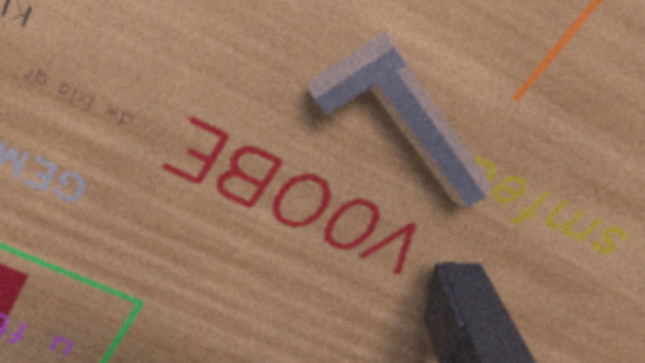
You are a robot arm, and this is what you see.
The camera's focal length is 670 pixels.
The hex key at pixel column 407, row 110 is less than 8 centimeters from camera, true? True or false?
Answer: False.
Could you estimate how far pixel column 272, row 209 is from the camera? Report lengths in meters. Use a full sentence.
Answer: Along the camera's viewing axis, pixel column 272, row 209 is 0.131 meters out.
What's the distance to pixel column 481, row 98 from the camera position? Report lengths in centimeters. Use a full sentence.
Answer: The range from the camera to pixel column 481, row 98 is 12.2 centimeters.
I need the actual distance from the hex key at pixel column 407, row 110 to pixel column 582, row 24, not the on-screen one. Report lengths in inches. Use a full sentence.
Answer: Measured point to point, the hex key at pixel column 407, row 110 and pixel column 582, row 24 are 1.2 inches apart.
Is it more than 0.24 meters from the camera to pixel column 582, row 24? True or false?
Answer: False.
